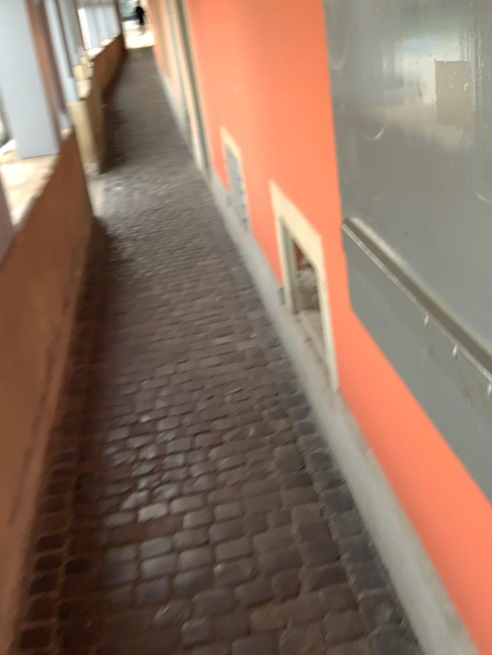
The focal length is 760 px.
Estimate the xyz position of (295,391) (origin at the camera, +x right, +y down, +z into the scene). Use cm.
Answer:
(19, 25, 297)

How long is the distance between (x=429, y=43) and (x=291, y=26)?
1.24 m

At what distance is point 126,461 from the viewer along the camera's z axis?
2720mm

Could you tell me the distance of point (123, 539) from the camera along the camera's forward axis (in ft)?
7.65

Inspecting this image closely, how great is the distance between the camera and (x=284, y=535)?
7.33ft

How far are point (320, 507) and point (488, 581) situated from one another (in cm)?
106

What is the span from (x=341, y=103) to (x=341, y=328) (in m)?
0.86

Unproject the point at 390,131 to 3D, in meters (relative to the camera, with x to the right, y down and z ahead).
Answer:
(0.21, -0.29, 1.10)

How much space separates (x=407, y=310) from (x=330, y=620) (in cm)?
110

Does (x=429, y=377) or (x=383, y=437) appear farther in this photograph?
(x=383, y=437)

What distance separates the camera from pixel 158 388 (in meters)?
3.20

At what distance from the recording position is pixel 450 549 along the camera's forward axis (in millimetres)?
1545

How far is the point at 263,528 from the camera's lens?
227 centimetres

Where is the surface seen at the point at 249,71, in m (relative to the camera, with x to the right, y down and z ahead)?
(0.01, -1.02, 2.97)

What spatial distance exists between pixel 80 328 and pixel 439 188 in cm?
312

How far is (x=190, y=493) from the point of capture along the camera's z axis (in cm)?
249

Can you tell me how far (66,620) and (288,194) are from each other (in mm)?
1527

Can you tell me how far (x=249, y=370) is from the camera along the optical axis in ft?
10.5

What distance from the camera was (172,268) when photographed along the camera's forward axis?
4.54 metres
